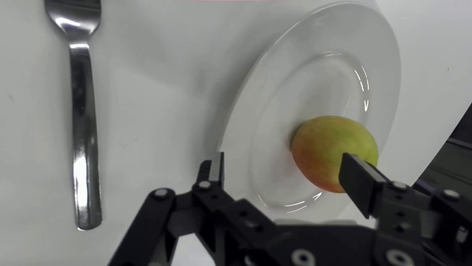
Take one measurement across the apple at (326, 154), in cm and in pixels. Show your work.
True span ≈ 6.9 cm
Edges: (303, 175), (361, 124)
Span in pixels = sqrt((361 - 303)^2 + (175 - 124)^2) = 77 px
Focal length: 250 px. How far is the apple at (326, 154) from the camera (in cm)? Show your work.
Depth = focal length * true span / span in pixels = 250 * 6.9 / 77 = 22.4 cm
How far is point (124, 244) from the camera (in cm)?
8.1
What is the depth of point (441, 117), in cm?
48.8
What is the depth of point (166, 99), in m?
0.178
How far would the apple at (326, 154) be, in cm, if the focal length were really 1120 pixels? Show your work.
Depth = focal length * true span / span in pixels = 1120 * 6.9 / 77 = 100.4 cm
